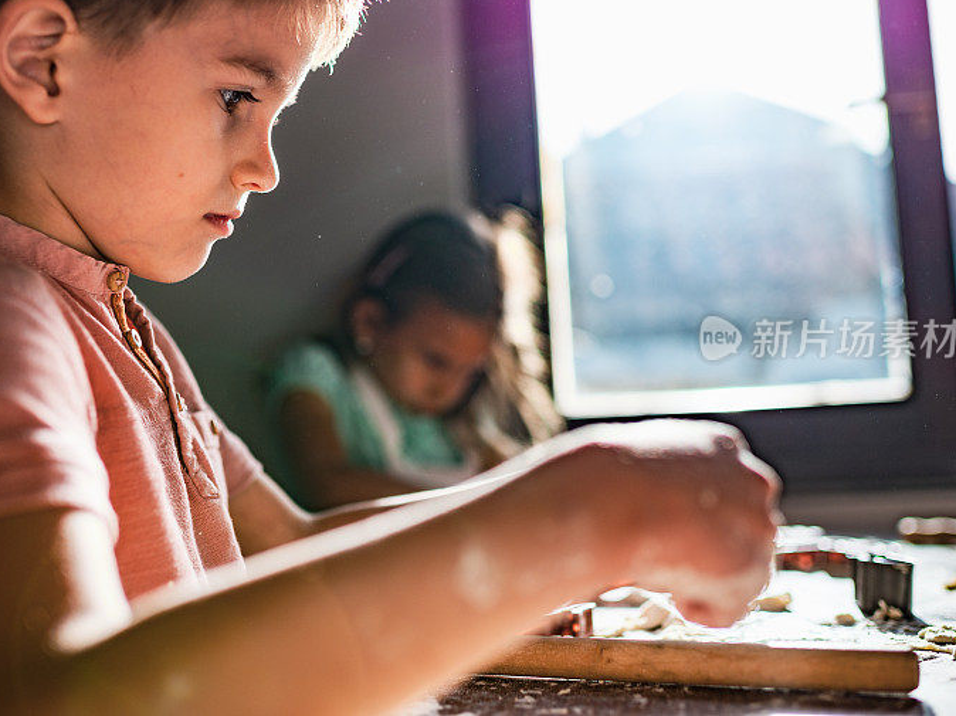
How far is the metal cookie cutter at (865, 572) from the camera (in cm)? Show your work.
Edges: (776, 565), (913, 581)
True span across the view ~ 9.4 cm
Span in the image = sqrt((913 - 776)**2 + (581 - 565)**2) = 138 px
Focal length ~ 940 px
Depth = focal length * true span / span in the image = 940 * 9.4 / 138 = 64.0 cm
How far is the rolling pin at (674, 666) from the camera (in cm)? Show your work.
Edges: (506, 655), (918, 674)
True span across the view ~ 20.3 cm
Span in the image = sqrt((918 - 506)**2 + (674 - 655)**2) = 412 px
Depth = focal length * true span / span in the image = 940 * 20.3 / 412 = 46.3 cm
